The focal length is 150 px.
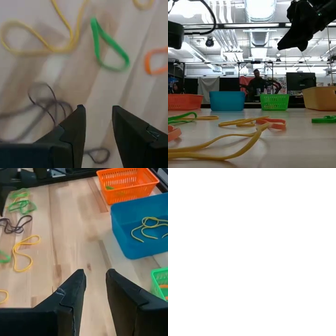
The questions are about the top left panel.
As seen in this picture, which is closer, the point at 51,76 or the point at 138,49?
the point at 51,76

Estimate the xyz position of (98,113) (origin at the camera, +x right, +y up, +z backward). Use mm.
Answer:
(18, -37, -186)

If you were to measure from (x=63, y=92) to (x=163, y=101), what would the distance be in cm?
15.8

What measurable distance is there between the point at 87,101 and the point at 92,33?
0.08m

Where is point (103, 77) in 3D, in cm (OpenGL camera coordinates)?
(2.3, 0.8, -18.3)

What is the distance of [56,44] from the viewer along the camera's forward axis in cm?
15.8

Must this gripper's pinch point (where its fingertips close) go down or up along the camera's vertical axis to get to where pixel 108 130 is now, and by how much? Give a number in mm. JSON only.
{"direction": "down", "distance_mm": 40}

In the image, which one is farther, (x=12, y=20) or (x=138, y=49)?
(x=138, y=49)

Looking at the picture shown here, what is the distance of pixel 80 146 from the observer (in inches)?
2.94

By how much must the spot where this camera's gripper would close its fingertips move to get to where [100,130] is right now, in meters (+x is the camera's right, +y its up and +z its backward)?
(0.010, -0.039, -0.081)

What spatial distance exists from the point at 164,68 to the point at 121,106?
9.0cm

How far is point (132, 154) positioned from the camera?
2.78 inches

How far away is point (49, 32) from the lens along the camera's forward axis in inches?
6.06

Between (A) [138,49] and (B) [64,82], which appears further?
(A) [138,49]

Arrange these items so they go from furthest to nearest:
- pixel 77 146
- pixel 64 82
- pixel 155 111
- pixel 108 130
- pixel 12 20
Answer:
pixel 155 111, pixel 108 130, pixel 64 82, pixel 12 20, pixel 77 146

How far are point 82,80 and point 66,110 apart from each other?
4.0 cm

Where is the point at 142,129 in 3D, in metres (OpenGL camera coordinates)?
(0.026, -0.021, -0.068)

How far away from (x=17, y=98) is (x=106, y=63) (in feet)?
0.35

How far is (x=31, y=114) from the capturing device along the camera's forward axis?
155mm

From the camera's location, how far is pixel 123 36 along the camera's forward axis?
188 mm

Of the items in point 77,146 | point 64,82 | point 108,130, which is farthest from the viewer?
point 108,130

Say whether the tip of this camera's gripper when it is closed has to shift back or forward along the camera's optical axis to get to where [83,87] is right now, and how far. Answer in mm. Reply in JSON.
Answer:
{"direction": "forward", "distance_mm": 65}

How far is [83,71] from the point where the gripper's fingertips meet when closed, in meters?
0.07

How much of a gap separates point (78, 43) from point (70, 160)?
5.26 inches

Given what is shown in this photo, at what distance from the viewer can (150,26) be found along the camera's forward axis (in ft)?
0.67

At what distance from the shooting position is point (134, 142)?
0.07m

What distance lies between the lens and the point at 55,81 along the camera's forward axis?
162 millimetres
